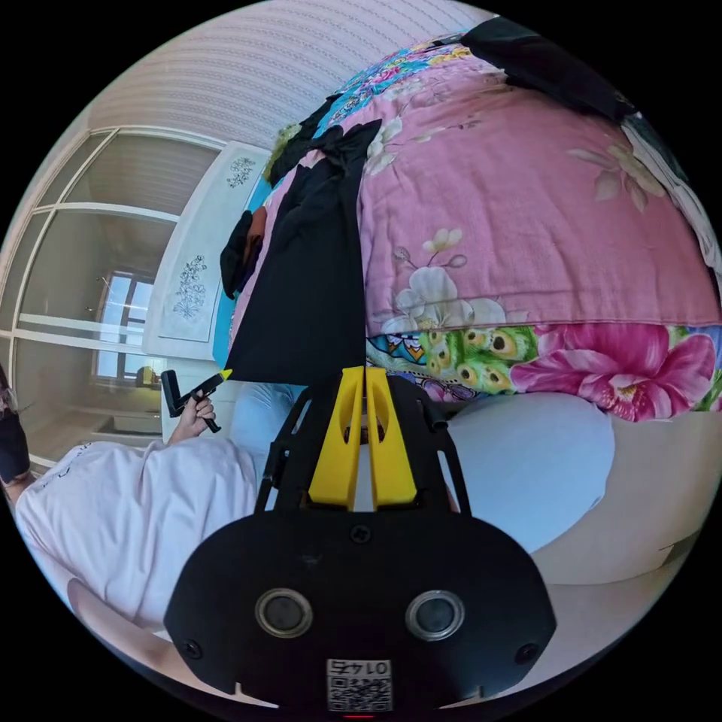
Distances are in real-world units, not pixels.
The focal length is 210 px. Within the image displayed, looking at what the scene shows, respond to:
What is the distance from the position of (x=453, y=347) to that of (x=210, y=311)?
1.48 meters

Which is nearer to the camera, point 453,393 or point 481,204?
point 481,204

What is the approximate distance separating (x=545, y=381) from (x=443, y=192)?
0.782ft

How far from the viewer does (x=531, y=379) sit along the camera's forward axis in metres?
0.17

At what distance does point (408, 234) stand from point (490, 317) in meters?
0.14

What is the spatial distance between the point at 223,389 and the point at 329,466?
163.7 cm

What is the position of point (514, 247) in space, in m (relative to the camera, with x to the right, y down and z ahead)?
(0.137, -0.110, 0.142)

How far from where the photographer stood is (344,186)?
0.29 metres

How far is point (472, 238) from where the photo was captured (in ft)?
0.55

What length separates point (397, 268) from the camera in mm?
231

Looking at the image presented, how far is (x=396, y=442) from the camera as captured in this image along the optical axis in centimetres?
7.5

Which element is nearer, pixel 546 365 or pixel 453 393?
pixel 546 365

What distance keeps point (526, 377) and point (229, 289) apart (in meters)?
1.01

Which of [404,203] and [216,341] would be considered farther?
[216,341]

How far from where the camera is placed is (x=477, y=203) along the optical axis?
0.16 meters

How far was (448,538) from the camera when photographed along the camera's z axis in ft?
0.14

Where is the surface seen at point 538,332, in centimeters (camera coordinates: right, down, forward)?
(15.4, -3.2, 14.4)

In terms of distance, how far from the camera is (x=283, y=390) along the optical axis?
65.0 centimetres

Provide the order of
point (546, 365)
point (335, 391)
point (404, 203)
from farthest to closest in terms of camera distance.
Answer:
point (404, 203), point (546, 365), point (335, 391)

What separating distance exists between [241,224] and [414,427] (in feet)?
3.49

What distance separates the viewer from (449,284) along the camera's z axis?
0.620 feet

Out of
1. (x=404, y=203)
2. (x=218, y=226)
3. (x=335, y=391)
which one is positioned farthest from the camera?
(x=218, y=226)

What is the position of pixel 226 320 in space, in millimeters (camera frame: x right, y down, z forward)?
(-758, -277, 1021)
